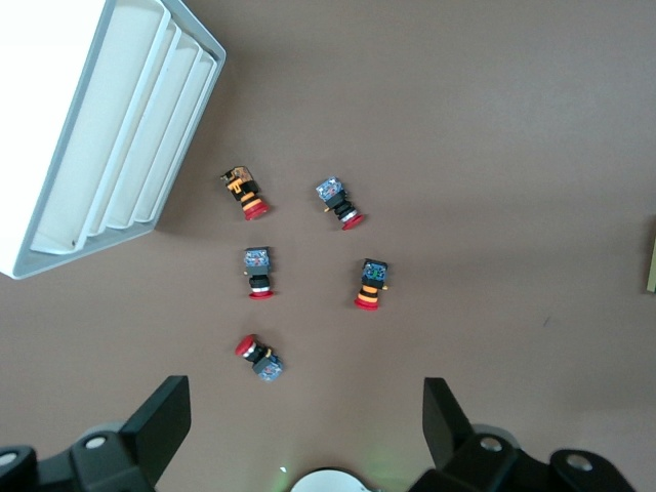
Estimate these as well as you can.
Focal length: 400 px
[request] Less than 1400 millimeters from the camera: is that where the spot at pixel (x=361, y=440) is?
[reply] yep
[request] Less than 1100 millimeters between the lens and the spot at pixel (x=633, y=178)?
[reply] yep
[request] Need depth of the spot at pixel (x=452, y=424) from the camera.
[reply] Maybe 116 millimeters.
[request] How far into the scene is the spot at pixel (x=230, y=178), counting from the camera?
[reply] Around 566 millimeters.
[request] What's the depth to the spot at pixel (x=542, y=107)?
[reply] It's about 583 millimeters away.
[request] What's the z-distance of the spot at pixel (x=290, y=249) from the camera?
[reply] Roughly 623 millimeters.
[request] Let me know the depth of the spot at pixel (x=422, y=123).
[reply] That's 586 millimeters.
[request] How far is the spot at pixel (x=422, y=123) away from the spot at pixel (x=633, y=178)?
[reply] About 341 millimeters apart.
